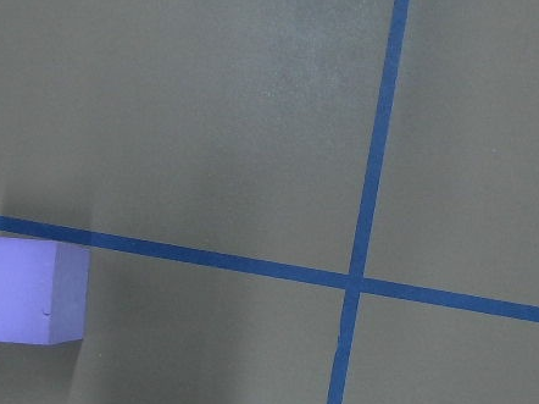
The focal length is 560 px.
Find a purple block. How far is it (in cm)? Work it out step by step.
Pixel: (17, 291)
Edge pixels: (13, 342), (21, 239)
Span in the image = √((21 − 13)² + (342 − 239)²) = 103 px
Real span ≈ 6.0 cm
Depth = focal length × real span ÷ span in the image = 560 × 6.0 ÷ 103 = 32.6 cm
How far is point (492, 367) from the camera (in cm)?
37.4
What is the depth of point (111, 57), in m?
0.390
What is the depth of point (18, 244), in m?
0.327
